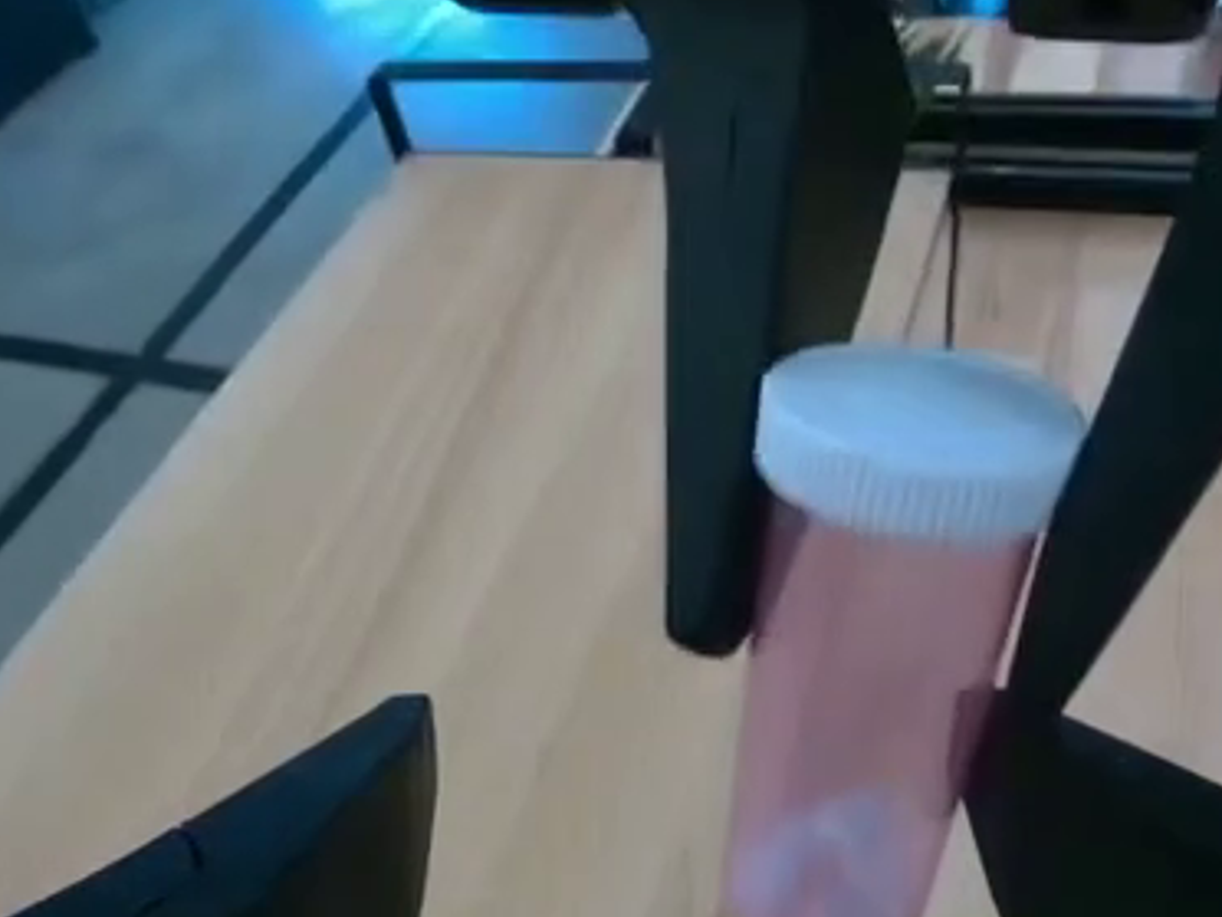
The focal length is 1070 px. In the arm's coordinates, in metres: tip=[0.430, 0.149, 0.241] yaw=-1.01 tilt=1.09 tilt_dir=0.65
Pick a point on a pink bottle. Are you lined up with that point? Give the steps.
Pink bottle: at (921, 442)
Where the gripper would land if lowered vertically: (697, 740)
Error right in the picture ≈ 0.021 m
Error up in the picture ≈ 0.002 m
Picture right, in the arm's axes = (cos(yaw), sin(yaw)) = (cos(-1.01), sin(-1.01)) = (0.532, -0.847)
Picture up, in the arm's axes = (-sin(yaw), cos(yaw)) = (0.847, 0.532)
Move = error right × picture right + error up × picture up = 0.021 × (0.532, -0.847) + 0.002 × (0.847, 0.532) = (0.013, -0.017) m
Target = tip + move = (0.430, 0.149) + (0.013, -0.017) = (0.443, 0.132) m
Length of the move = √(0.013² + (-0.017)²) = 0.021 m
Lined up (within 0.02 m)? 0.021 ≥ 0.02, so no
